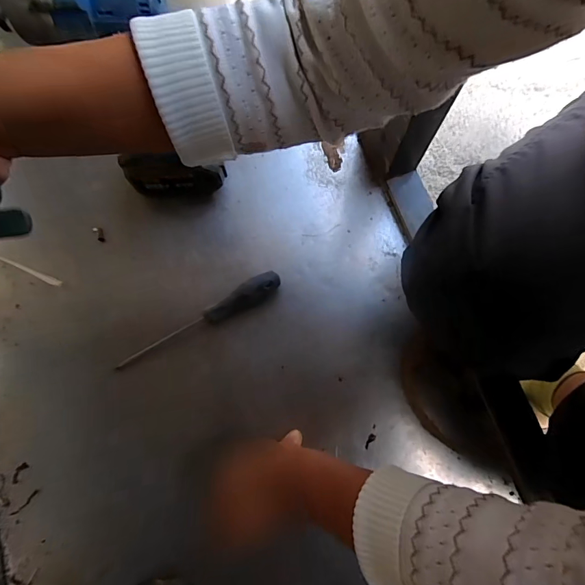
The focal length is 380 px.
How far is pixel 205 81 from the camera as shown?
0.244 m

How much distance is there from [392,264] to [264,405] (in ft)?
0.768

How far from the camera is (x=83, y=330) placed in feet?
1.512

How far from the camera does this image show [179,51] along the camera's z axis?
0.776ft

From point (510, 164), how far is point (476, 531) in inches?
10.77

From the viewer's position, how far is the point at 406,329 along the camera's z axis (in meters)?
0.465

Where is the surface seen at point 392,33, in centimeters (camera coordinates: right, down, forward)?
(5.0, -13.0, 19.2)

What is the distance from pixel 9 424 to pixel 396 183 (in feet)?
1.776

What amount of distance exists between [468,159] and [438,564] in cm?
67.4

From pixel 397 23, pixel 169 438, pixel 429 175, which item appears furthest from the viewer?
pixel 429 175

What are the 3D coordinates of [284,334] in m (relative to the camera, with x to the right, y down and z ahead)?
(-0.010, 0.052, 0.470)

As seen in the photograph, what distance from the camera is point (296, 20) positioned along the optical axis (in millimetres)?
220

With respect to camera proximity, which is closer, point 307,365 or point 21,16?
point 21,16

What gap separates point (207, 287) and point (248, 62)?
29.5cm

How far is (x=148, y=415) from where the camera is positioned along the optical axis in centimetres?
43.4

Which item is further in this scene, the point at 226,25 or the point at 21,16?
the point at 21,16

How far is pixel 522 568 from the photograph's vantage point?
0.174 metres

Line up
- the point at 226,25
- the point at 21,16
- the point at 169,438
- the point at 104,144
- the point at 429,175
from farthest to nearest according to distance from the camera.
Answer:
the point at 429,175 → the point at 169,438 → the point at 21,16 → the point at 104,144 → the point at 226,25

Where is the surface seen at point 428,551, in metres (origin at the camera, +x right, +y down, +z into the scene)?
(0.074, 0.140, 0.207)

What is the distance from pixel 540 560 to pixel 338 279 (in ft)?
1.108

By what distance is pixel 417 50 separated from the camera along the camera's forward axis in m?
0.196

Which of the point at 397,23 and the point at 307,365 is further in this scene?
the point at 307,365

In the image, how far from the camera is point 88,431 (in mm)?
420
